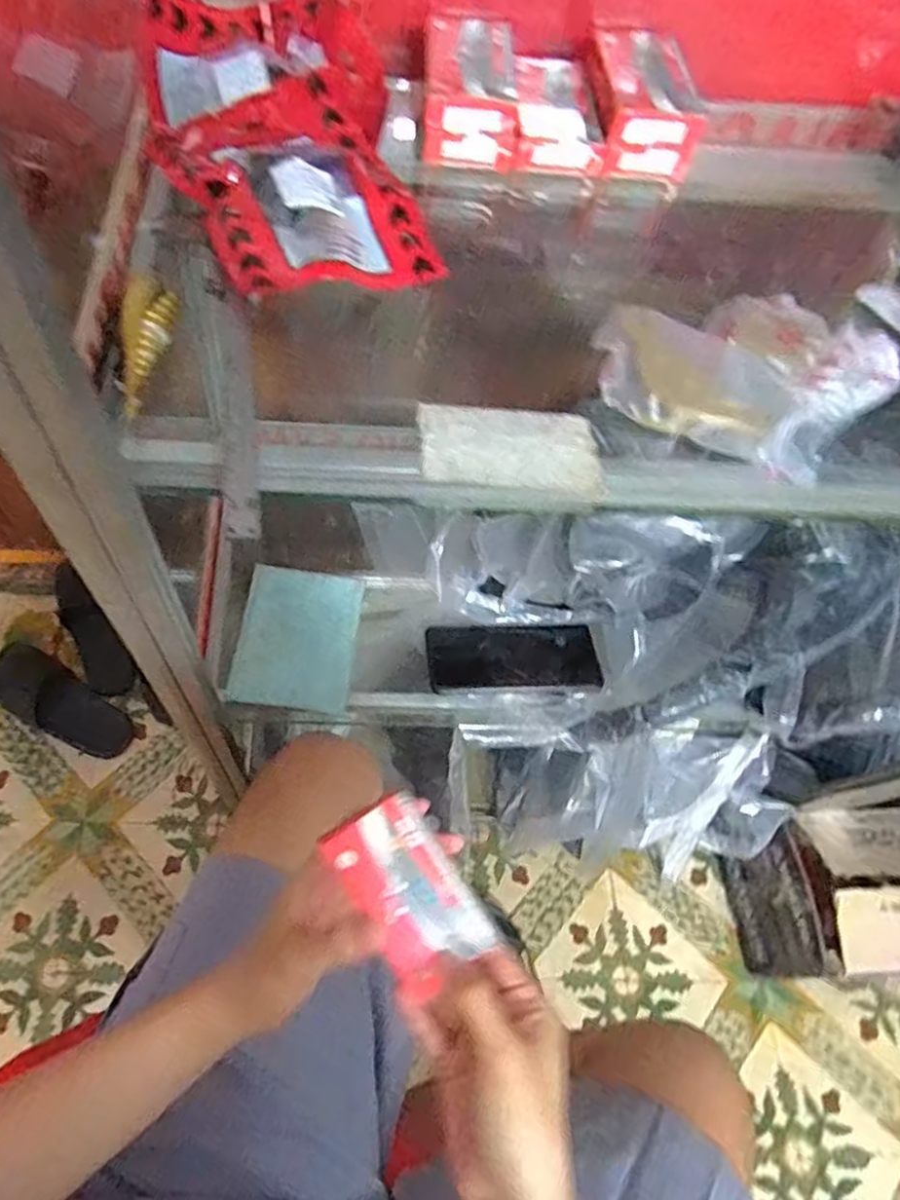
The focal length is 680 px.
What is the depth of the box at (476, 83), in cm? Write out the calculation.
Endpoints: (475, 14), (470, 170)
Real span ≈ 10.3 cm
Span in the image = √((475 - 470)² + (170 - 14)²) = 156 px
Distance = focal length × real span / span in the image = 680 × 10.3 / 156 = 44.9 cm
